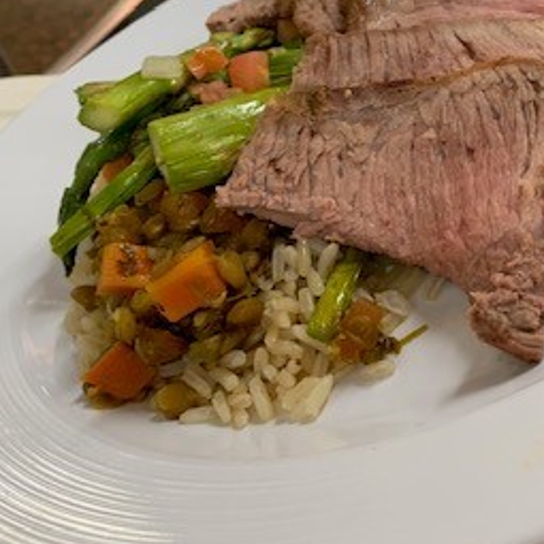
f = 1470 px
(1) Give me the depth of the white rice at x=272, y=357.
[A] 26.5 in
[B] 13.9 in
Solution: [B]
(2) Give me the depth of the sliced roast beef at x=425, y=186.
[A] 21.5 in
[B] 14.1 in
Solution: [B]
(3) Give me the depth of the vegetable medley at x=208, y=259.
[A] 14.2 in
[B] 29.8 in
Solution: [A]
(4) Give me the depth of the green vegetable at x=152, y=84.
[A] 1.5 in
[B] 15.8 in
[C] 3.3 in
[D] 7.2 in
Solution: [B]
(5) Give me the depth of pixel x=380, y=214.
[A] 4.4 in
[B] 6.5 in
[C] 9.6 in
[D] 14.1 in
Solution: [D]
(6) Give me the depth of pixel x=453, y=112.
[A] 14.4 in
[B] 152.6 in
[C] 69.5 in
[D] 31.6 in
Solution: [A]
